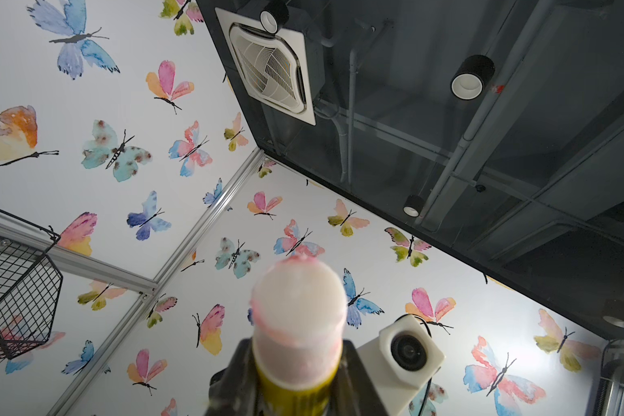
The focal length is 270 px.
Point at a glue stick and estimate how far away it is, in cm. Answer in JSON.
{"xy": [298, 297], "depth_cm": 6.6}
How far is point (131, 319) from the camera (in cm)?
77.8
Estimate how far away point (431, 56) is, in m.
2.14
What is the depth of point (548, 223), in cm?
225.7
